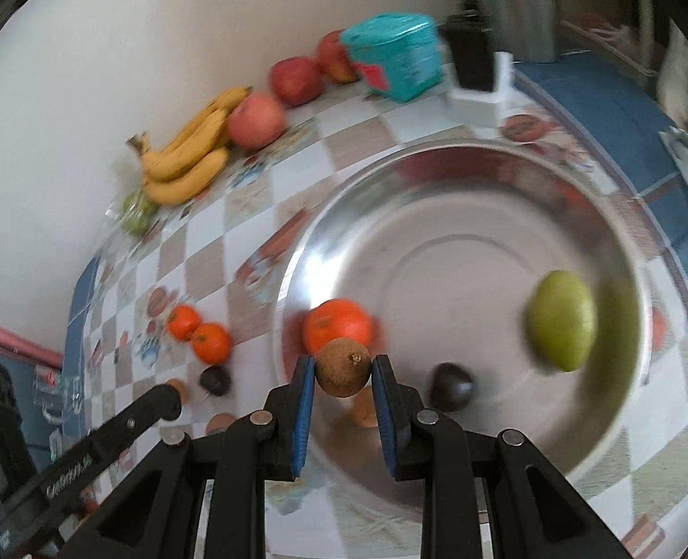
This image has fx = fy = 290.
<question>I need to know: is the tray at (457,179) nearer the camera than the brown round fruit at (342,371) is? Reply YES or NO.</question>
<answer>NO</answer>
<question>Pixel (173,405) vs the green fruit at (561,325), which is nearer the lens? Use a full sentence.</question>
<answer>Comparing how far pixel (173,405) and the green fruit at (561,325) are from the camera, the nearer is the green fruit at (561,325).</answer>
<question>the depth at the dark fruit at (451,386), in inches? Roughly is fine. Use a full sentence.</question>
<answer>The range from the camera to the dark fruit at (451,386) is 5 in.</answer>
